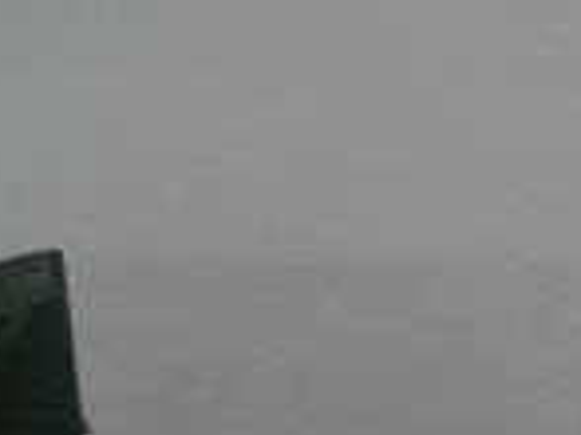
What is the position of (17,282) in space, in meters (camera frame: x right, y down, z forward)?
(-0.026, 0.006, 0.085)

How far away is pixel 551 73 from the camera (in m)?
0.209

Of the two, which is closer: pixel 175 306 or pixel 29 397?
pixel 29 397

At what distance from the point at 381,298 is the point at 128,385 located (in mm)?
48

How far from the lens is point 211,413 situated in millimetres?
141

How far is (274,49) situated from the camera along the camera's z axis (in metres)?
0.211

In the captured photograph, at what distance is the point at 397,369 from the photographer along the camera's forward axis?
148 mm

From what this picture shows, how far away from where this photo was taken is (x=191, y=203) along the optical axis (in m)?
0.174

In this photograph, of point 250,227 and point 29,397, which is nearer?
point 29,397

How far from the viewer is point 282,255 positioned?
0.165m

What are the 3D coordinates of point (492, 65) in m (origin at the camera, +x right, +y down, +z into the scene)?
(0.050, -0.037, 0.211)

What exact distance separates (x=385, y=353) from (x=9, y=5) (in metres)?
0.132

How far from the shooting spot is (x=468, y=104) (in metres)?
0.200

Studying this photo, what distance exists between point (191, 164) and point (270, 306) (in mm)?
41

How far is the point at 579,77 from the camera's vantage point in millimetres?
209

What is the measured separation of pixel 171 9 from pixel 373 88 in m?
0.057

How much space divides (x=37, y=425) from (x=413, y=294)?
9.0cm

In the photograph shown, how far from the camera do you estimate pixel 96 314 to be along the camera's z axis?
0.154 meters

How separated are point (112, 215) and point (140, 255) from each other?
12 millimetres

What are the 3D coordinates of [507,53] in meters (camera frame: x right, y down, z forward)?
(0.055, -0.041, 0.215)
